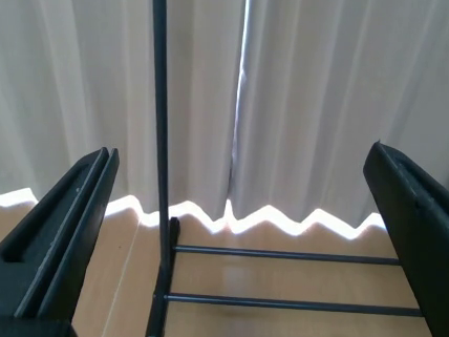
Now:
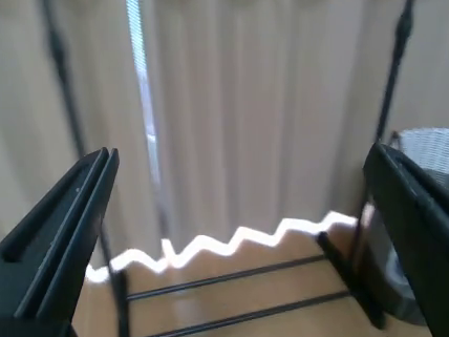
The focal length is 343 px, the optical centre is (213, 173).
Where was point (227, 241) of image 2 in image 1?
[298, 220]
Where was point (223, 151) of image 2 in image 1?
[321, 108]
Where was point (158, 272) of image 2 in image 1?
[213, 231]
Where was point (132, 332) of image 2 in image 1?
[173, 284]
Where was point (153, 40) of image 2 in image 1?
out of view
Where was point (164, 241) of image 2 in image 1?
[227, 202]
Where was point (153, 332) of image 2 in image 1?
[195, 291]
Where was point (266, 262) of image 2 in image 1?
[337, 253]
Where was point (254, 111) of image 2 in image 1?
[371, 65]
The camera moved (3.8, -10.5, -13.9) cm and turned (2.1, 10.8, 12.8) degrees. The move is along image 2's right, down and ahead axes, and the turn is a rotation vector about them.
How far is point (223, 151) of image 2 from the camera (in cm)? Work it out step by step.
In image 1: (321, 108)
Lens distortion: small
Without the rotation = (321, 108) rotated by (-2.1, -10.8, -12.8) degrees = (238, 109)
Shift in y = 109 - 151 = -42 px
Pixels from centre = 109 - 173 = -64 px
Depth = (focal length × move down - pixels from centre × move ahead) / shift = (343 × (-10.5) - (-64) × (-13.9)) / (-42) = (-3601.5 - 889.6) / (-42) = -4491.1 / (-42) = 106.9 cm
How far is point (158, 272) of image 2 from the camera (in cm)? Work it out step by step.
In image 1: (213, 231)
Lens distortion: small
Without the rotation = (213, 231) rotated by (-2.1, -10.8, -12.8) degrees = (163, 251)
Shift in y = 251 - 272 = -21 px
Pixels from centre = 251 - 173 = 78 px
Depth = (focal length × move down - pixels from centre × move ahead) / shift = (343 × (-10.5) - 78 × (-13.9)) / (-21) = (-3601.5 - (-1084.2)) / (-21) = -2517.3 / (-21) = 119.9 cm
